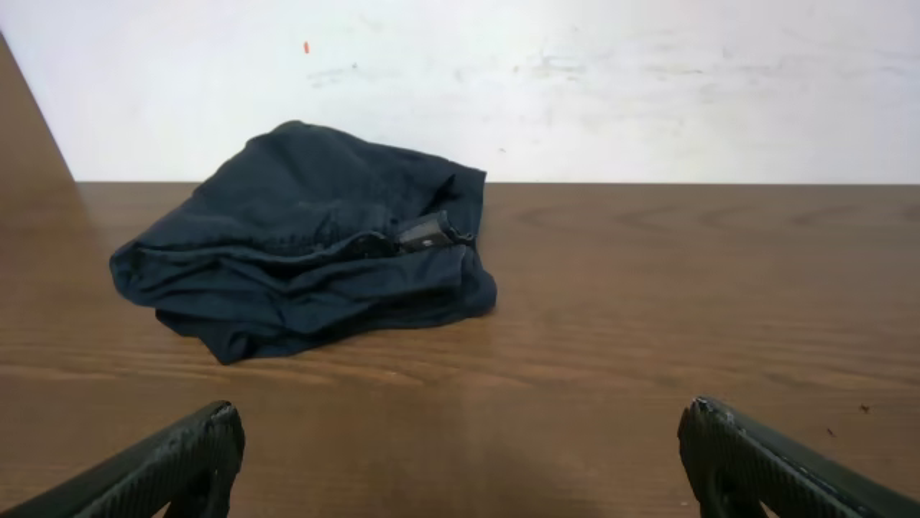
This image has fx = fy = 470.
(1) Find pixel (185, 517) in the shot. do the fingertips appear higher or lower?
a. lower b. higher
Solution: b
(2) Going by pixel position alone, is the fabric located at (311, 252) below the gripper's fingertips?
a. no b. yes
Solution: a
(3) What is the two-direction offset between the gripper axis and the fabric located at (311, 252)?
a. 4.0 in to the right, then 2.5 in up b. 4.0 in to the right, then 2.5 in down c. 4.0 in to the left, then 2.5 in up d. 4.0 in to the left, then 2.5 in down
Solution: d
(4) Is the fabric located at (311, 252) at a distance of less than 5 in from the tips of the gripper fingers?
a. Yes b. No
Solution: b
